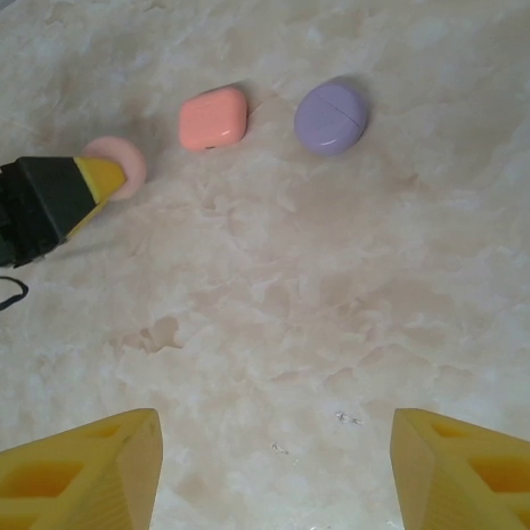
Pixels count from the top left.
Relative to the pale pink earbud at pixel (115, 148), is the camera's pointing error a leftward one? No
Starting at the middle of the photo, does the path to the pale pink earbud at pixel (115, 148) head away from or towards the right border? Away from
